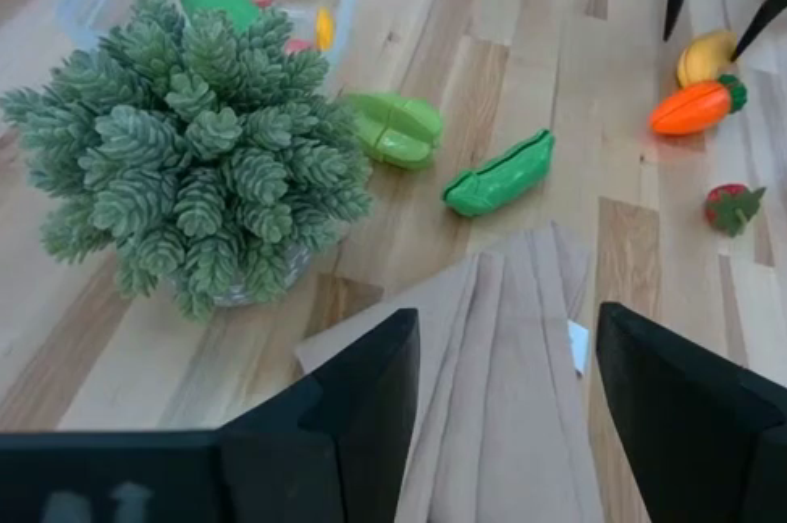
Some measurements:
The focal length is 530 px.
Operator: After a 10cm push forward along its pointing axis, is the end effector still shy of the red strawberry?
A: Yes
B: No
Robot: A: Yes
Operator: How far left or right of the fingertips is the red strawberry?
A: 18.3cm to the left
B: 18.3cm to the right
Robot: B: 18.3cm to the right
